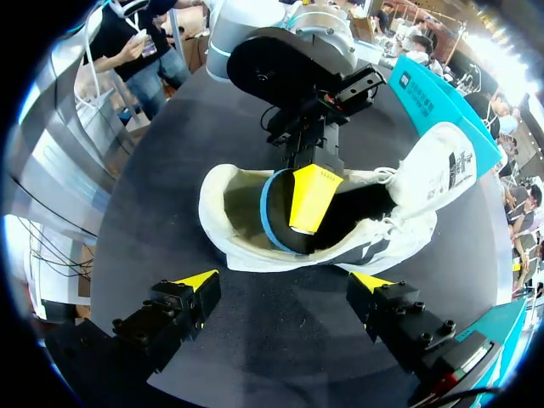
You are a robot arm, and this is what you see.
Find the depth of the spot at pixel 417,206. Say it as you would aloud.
eleven centimetres

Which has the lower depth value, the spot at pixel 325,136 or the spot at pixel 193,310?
the spot at pixel 193,310

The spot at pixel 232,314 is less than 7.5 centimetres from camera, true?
nope

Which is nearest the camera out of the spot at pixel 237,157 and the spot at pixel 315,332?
the spot at pixel 315,332

